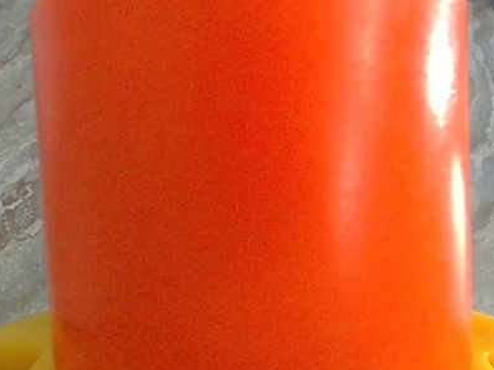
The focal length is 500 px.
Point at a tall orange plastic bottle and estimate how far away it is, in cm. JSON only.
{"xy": [251, 74], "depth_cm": 4.7}
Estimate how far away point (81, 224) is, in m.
0.052
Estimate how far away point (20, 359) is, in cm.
6.9
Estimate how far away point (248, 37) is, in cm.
4.7
